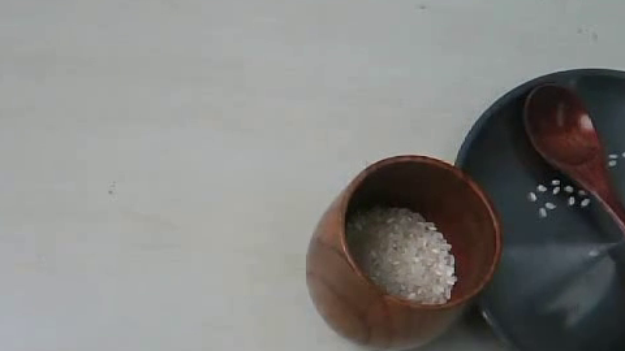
Width-wise, the bowl near (x=382, y=320) comes in at 9 cm.
When the spoon and the bowl near (x=382, y=320) are compared by distance to the camera, the closer is the bowl.
